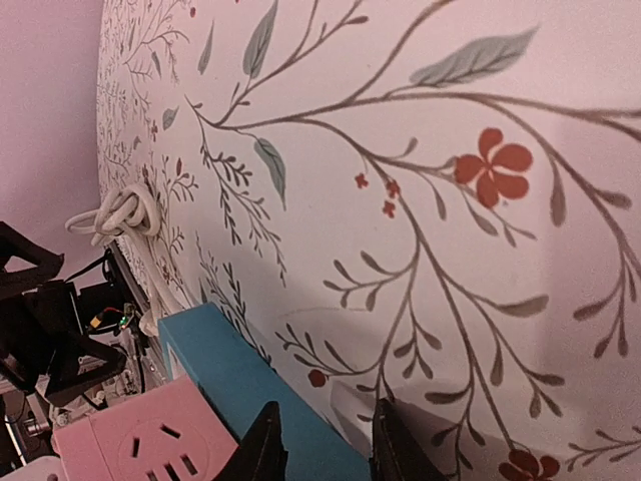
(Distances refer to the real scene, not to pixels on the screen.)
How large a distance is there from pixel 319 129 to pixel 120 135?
0.300 m

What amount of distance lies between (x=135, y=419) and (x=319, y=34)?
0.139 meters

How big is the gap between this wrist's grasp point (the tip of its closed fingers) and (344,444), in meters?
0.027

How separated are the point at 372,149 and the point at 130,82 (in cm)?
27.2

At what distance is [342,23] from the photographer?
0.253 ft

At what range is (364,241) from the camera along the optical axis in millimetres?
87

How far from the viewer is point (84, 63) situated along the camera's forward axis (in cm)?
43.6

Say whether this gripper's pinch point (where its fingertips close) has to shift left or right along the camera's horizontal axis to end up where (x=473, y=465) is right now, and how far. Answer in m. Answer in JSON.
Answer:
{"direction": "right", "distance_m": 0.039}

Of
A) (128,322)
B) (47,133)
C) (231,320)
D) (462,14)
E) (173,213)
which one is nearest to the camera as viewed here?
(462,14)

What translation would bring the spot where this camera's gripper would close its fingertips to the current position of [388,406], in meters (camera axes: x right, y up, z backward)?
(0.017, 0.007, 0.008)

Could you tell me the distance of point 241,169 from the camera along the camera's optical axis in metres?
0.125

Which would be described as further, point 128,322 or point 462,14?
point 128,322

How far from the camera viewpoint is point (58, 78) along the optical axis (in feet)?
1.363

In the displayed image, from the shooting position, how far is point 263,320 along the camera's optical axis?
0.135m

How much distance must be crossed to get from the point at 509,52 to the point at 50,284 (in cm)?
48.0

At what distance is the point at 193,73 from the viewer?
145 mm

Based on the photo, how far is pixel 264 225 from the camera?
0.394 ft

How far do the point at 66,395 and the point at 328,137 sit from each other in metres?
0.260

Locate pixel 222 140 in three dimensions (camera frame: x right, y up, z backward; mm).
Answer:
(-41, 40, -133)

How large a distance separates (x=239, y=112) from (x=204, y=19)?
0.199 ft

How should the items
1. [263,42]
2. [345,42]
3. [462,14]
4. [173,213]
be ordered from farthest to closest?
[173,213] → [263,42] → [345,42] → [462,14]

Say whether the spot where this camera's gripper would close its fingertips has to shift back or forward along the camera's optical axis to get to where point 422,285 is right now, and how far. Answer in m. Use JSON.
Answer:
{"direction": "back", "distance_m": 0.017}

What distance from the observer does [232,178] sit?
132 mm

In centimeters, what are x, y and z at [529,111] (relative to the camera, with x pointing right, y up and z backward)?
(3.7, 2.3, -5.1)

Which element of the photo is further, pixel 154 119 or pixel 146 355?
pixel 146 355

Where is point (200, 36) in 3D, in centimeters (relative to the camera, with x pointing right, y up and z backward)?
(-5.7, 9.5, -13.5)

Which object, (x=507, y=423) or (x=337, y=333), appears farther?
(x=337, y=333)
